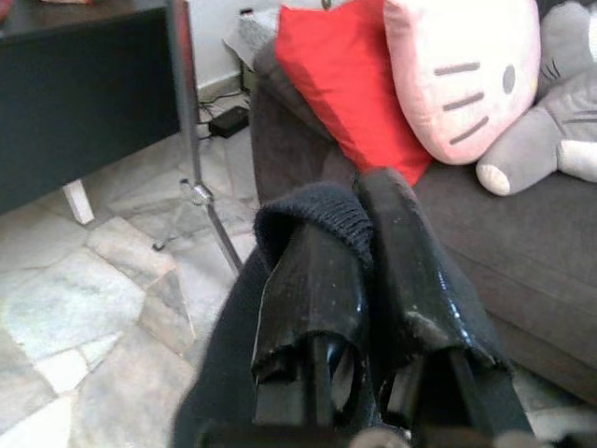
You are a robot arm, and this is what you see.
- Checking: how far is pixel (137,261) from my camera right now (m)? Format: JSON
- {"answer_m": 1.032}
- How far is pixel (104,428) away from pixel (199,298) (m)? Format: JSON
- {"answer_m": 0.334}
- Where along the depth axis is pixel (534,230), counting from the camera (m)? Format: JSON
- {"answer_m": 0.633}
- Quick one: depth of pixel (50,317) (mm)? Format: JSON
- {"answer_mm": 887}
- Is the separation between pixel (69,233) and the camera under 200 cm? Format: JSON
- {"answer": true}
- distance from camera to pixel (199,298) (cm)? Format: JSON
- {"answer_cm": 96.5}
